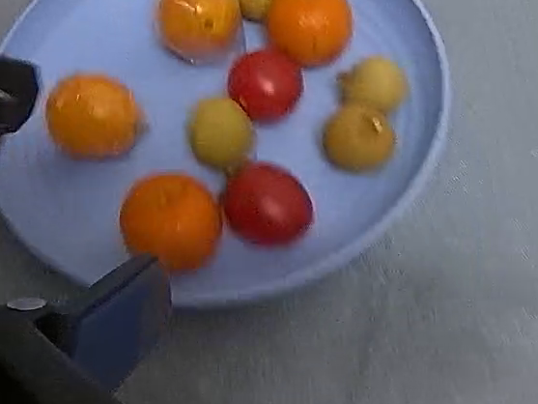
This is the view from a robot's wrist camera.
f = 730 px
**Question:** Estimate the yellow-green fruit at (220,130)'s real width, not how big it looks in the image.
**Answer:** 2.7 centimetres

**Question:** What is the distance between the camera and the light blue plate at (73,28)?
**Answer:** 31.8 centimetres

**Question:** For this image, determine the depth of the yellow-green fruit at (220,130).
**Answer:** 28.1 centimetres

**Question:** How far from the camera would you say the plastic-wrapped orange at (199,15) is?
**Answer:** 30.1 centimetres

